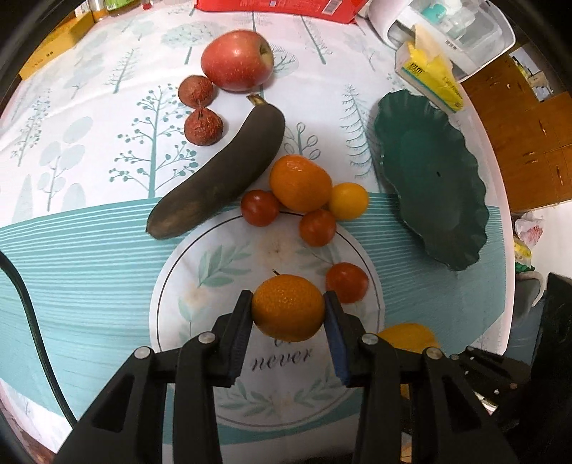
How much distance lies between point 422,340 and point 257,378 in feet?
0.415

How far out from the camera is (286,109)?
185 millimetres

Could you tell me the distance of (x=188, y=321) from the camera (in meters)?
0.145

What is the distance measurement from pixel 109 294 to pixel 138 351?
10.9 cm

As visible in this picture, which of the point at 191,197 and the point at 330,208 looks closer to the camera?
the point at 191,197

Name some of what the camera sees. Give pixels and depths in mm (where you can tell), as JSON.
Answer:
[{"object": "empty green leaf-shaped dish", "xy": [433, 178], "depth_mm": 220}, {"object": "tissue pack", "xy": [433, 78]}, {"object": "blackened banana", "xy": [222, 175], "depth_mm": 135}, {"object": "tablecloth", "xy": [107, 150], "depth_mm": 137}, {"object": "mandarin", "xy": [300, 183], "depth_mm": 138}, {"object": "wooden cabinet", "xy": [528, 142]}]

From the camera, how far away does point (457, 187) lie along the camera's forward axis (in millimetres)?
234

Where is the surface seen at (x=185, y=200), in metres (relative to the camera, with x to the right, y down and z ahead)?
(-0.063, -0.027, 0.128)

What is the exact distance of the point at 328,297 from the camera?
10.6 cm

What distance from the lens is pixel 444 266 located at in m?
0.219

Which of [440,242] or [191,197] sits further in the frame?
[440,242]

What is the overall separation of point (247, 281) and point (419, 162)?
0.236 meters

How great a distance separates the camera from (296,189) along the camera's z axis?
0.139 meters

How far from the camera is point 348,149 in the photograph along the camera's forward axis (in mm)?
197

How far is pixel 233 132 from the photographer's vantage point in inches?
6.67

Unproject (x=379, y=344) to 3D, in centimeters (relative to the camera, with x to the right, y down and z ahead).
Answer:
(3.5, 3.7, 6.9)

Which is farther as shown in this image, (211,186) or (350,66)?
(350,66)

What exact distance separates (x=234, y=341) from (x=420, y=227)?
7.95 inches
